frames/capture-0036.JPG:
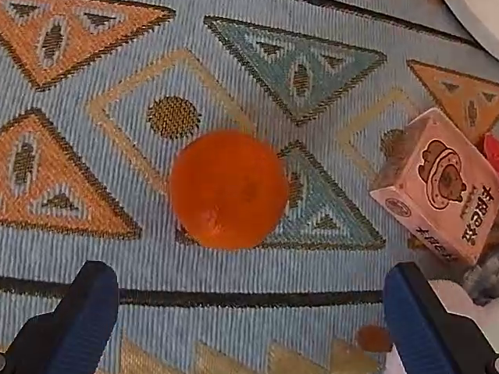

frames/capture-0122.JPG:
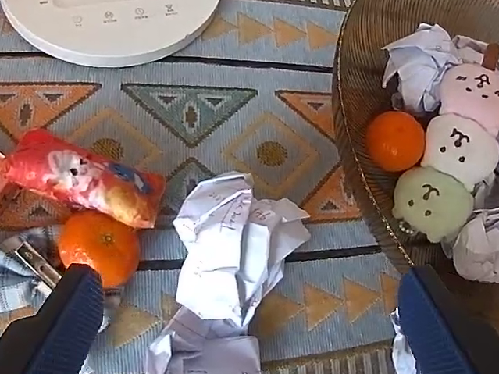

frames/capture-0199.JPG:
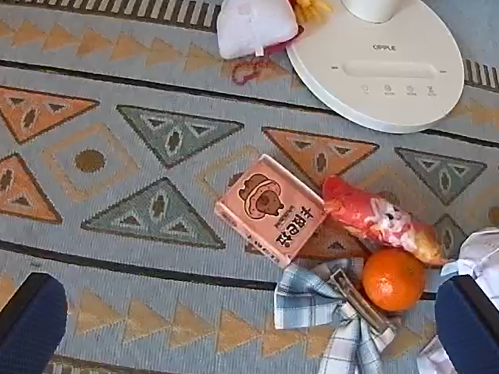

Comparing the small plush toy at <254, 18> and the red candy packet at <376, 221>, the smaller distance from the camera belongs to the red candy packet.
